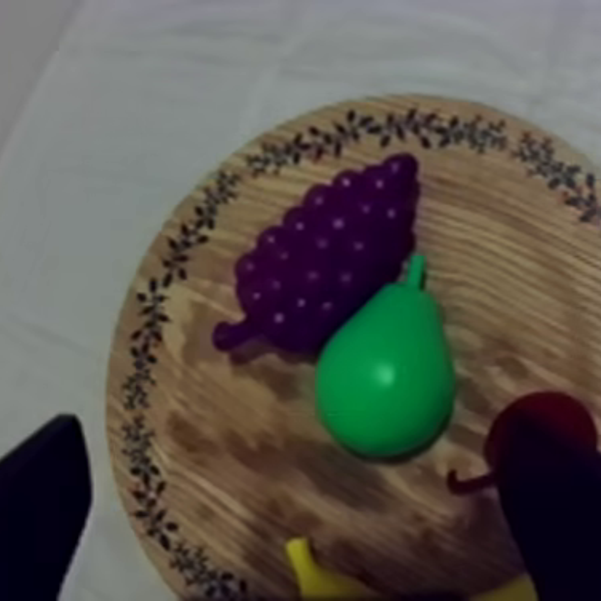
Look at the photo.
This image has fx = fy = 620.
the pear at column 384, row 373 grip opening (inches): 2.4
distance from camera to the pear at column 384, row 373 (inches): 10.5
